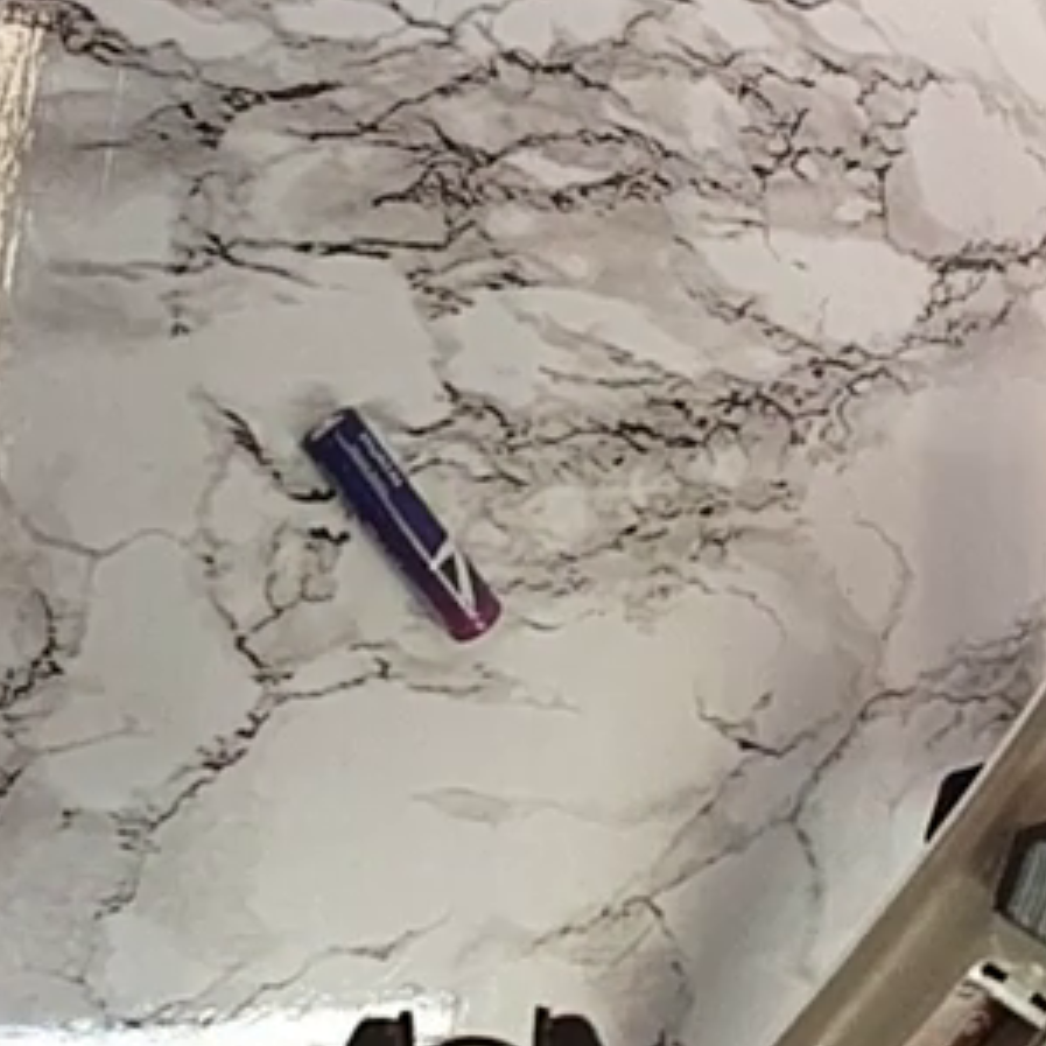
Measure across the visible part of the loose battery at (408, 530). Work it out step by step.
Actual span ≈ 4.3 cm
Edges: (327, 424), (487, 632)
Apparent span = √((487 − 327)² + (632 − 424)²) = 262 px
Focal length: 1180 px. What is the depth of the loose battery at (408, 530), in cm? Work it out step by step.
Distance from the camera = focal length × actual span / apparent span = 1180 × 4.3 / 262 = 19.4 cm
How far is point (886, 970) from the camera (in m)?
0.176
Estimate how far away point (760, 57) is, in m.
0.247
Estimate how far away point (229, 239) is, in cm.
18.5
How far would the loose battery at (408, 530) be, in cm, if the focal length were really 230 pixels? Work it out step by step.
Distance from the camera = focal length × actual span / apparent span = 230 × 4.3 / 262 = 3.8 cm
